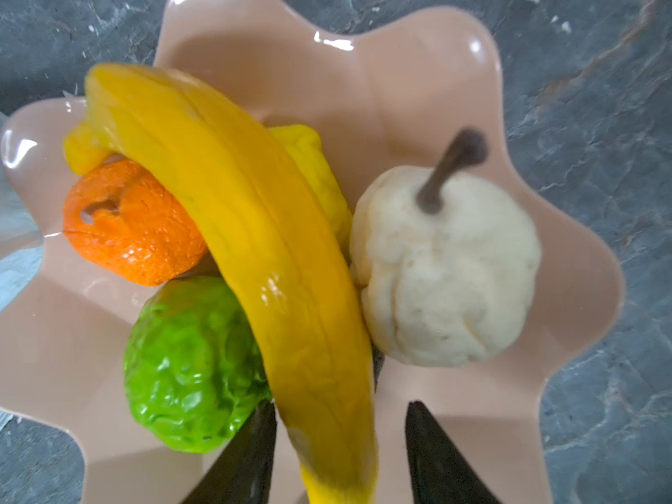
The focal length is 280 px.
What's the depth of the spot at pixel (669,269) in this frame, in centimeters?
The depth is 15cm.
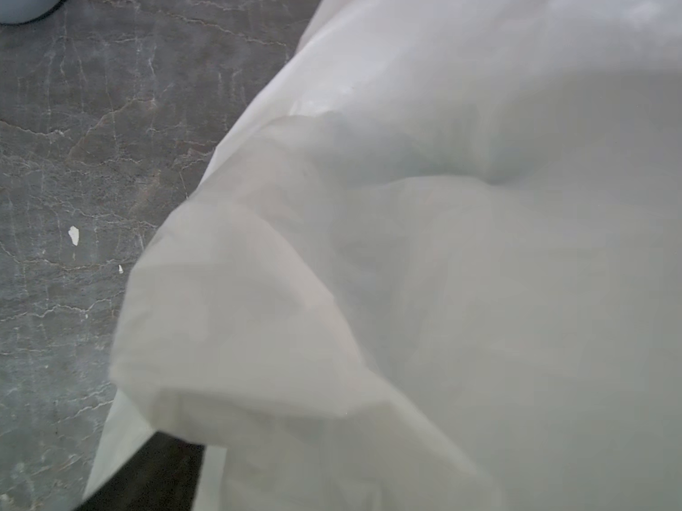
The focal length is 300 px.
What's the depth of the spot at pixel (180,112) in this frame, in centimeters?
The depth is 17cm.
